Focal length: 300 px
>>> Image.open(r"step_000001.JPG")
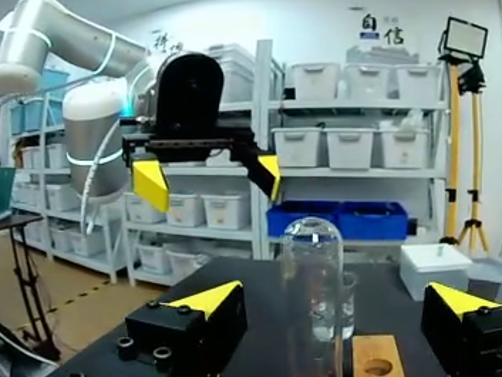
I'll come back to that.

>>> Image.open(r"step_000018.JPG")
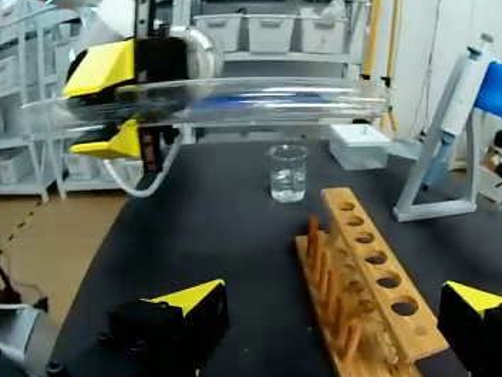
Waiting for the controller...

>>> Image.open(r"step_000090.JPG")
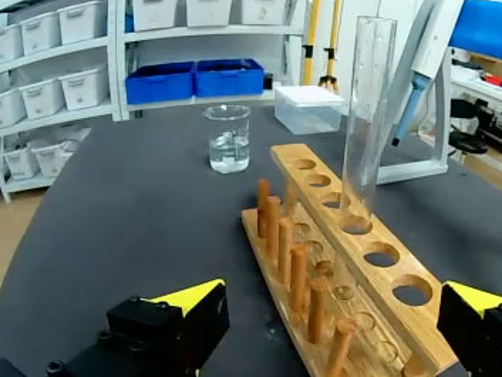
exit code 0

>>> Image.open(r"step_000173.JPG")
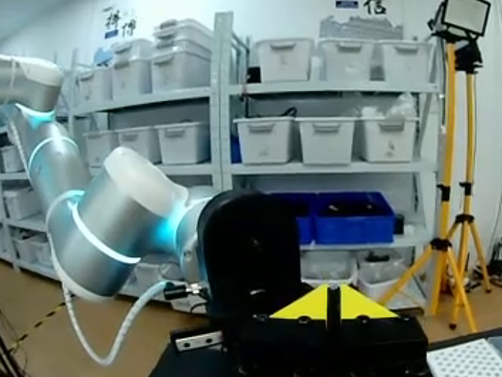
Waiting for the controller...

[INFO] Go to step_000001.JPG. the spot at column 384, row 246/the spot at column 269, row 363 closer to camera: spot at column 269, row 363
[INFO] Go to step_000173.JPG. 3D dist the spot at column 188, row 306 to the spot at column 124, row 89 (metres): 1.4
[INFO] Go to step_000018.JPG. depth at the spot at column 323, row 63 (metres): 2.2
